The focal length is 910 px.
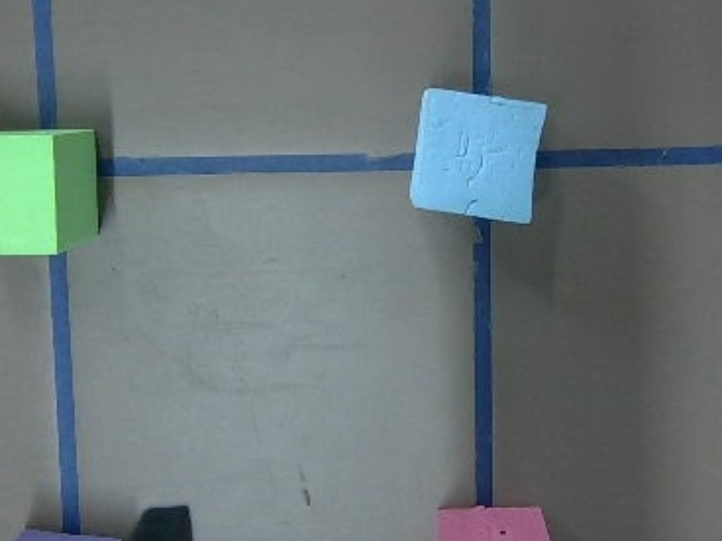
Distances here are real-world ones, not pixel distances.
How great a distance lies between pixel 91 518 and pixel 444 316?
238 mm

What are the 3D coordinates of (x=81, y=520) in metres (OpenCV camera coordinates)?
(-0.162, 0.145, 0.550)

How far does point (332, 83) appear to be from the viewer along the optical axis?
49.6 cm

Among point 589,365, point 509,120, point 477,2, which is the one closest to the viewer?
point 509,120

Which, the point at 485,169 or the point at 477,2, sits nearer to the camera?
the point at 485,169

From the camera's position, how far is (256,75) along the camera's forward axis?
498 mm

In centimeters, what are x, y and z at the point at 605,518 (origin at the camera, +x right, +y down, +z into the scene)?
(14.1, 14.3, 53.4)

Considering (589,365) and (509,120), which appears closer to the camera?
(509,120)

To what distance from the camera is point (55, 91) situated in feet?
1.656

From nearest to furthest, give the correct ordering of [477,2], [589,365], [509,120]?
1. [509,120]
2. [477,2]
3. [589,365]

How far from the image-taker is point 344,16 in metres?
0.489

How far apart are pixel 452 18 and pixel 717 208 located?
181 mm

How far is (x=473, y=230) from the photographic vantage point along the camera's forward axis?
507 millimetres

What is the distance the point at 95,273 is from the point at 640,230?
0.308 m

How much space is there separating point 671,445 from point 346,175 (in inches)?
9.52

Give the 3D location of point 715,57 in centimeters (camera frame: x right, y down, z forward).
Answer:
(19.3, -11.6, 48.3)

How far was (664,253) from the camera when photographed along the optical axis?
50.4 centimetres

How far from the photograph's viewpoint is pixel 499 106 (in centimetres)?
43.7

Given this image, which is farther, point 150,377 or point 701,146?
point 150,377

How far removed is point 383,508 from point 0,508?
223mm

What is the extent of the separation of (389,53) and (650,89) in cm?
14.5

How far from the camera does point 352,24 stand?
1.608 feet

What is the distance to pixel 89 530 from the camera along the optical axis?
55.1 cm
